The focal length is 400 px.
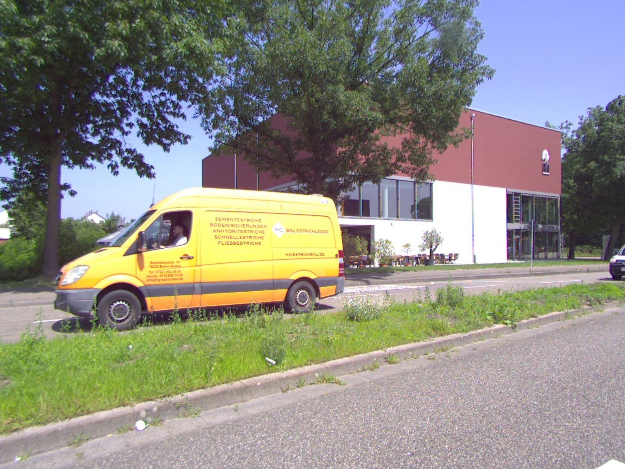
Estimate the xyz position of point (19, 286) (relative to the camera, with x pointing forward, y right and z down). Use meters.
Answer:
(12.73, -9.68, 1.66)

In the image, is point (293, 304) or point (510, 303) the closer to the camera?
point (510, 303)

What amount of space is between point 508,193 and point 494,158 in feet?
14.0

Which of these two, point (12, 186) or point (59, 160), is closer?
point (12, 186)

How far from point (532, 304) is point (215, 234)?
6.88 metres

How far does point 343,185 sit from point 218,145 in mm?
7311

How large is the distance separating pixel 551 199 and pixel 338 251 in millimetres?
55973

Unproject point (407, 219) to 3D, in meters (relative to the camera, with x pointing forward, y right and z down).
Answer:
(34.74, 8.09, -1.22)

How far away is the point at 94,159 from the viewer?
15.3 metres

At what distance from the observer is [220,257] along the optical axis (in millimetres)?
7696

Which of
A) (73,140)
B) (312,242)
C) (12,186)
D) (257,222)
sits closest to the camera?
(257,222)

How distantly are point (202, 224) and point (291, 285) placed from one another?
225 cm

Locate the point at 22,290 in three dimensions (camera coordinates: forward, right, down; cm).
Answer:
(1191, -898, 167)

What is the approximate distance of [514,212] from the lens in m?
43.3

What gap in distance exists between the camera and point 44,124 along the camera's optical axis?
1317 cm

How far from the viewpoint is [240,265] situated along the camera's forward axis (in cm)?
789

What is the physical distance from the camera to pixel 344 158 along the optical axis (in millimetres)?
19308

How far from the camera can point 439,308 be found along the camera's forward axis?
7.04m

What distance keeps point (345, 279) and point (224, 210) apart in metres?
3.34

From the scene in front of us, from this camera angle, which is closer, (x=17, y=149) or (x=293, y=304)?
(x=293, y=304)

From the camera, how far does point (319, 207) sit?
9.14m

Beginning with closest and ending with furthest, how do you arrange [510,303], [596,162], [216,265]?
[510,303] < [216,265] < [596,162]

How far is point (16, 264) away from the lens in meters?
19.6
